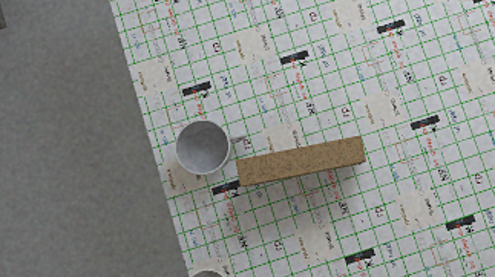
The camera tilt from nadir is 7°.
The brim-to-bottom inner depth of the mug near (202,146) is 8.1 centimetres.
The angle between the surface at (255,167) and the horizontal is 0°.
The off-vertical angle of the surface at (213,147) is 90°.
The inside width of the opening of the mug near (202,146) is 8.7 centimetres.
